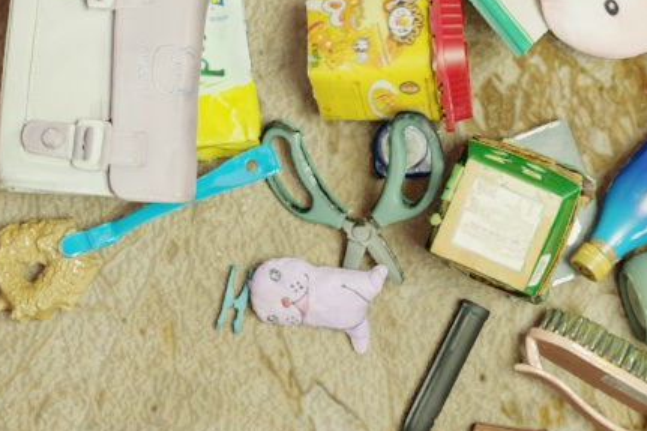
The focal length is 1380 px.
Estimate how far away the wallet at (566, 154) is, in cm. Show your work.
Edge pixels: (528, 129), (576, 278)
Actual size ≈ 13.0 cm
Apparent size = √((576 − 528)² + (278 − 129)²) = 157 px
Distance from the camera = focal length × actual size / apparent size = 1380 × 13.0 / 157 = 114.3 cm
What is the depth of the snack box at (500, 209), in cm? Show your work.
Edge pixels: (537, 153), (482, 281)
Actual size ≈ 10.9 cm
Apparent size = √((537 − 482)² + (281 − 153)²) = 139 px
Distance from the camera = focal length × actual size / apparent size = 1380 × 10.9 / 139 = 108.2 cm
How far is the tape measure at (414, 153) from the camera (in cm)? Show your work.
Edge pixels: (371, 154), (429, 154)
Actual size ≈ 4.9 cm
Apparent size = 429 − 371 = 58 px
Distance from the camera = focal length × actual size / apparent size = 1380 × 4.9 / 58 = 116.6 cm
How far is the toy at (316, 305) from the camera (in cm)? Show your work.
Edge pixels: (249, 278), (367, 310)
Actual size ≈ 10.0 cm
Apparent size = √((367 − 249)² + (310 − 278)²) = 122 px
Distance from the camera = focal length × actual size / apparent size = 1380 × 10.0 / 122 = 113.1 cm
